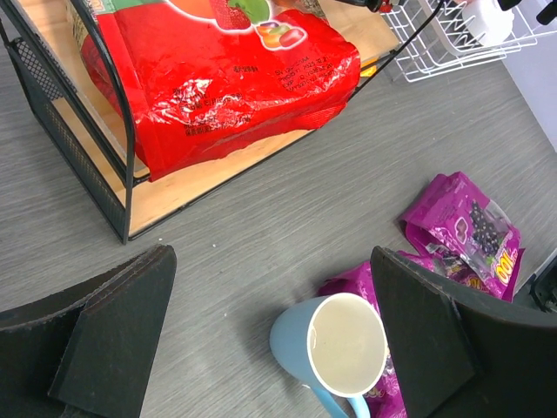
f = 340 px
Sliding the blue mug at <327, 339> over to the red bag at <221, 76> would move it in the image in this vertical direction: up.
Direction to move the gripper sideways, toward the red bag at <221, 76>: left.
Best lateral move for the gripper to line up with the blue mug at <327, 339>: right.
the depth move for the blue mug at <327, 339> to reach the red bag at <221, 76>, relative to the camera, is closer
